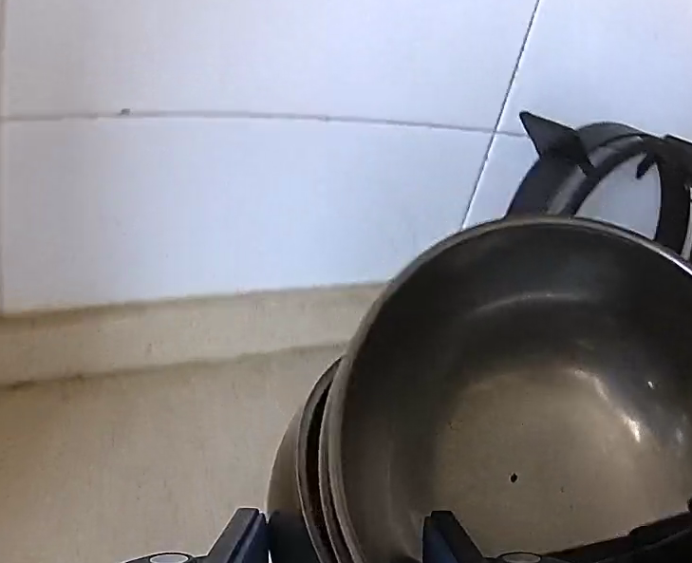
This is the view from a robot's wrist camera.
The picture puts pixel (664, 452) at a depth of 6.5 inches.
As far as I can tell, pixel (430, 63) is 17.1 inches from the camera.
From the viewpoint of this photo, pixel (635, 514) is 6.4 inches away.
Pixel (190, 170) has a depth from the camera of 15.9 inches.
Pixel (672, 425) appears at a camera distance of 6.5 inches.
